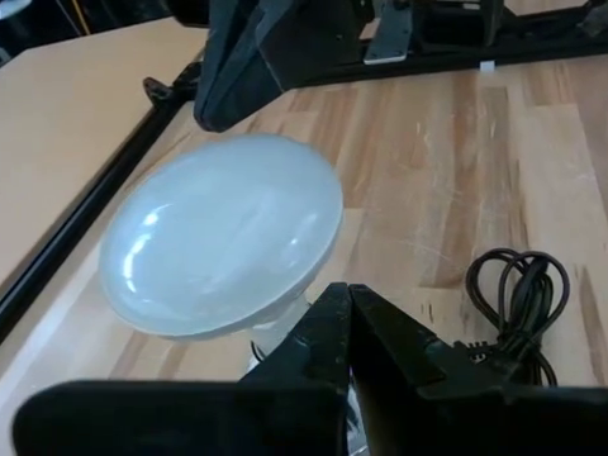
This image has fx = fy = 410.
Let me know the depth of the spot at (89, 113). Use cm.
67.6 centimetres

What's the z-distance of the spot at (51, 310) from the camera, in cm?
37.6 centimetres

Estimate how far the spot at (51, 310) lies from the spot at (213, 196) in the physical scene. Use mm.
324 millimetres

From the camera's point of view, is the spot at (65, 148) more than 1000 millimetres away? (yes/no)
no

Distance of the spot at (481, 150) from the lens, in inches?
14.3 inches

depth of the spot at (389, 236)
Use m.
0.328 metres

